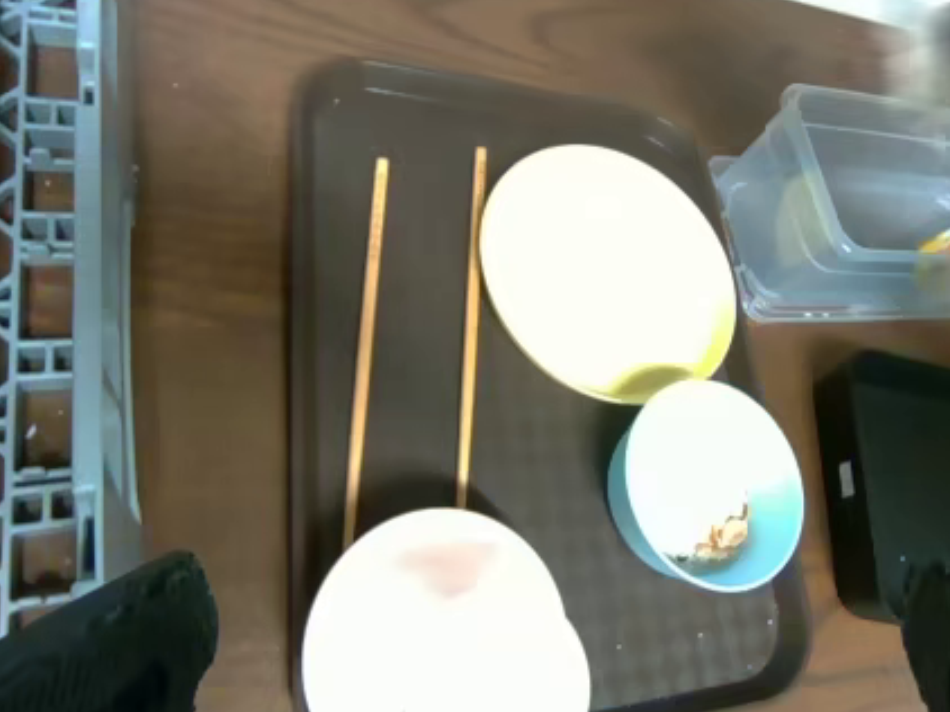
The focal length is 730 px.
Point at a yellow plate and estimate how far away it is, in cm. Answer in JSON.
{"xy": [602, 255], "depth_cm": 49.4}
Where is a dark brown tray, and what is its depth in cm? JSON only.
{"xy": [692, 650], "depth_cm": 42.1}
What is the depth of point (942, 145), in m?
0.593
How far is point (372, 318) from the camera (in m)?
0.413
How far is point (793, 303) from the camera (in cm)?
54.6
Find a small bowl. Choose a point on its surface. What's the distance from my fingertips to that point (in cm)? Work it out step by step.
Where the fingertips would meet: at (547, 596), depth ≈ 9.5 cm
Small bowl: at (701, 440), depth ≈ 46.3 cm
Forward = object depth - fingertip depth = 46.3 - 9.5 = 36.8 cm
Right of the fingertips ≈ 9.3 cm
Down from the fingertips ≈ 3.1 cm
Total distance = √(forward² + right² + down²) = √(36.8² + 9.3² + 3.1²) = 38.1 cm
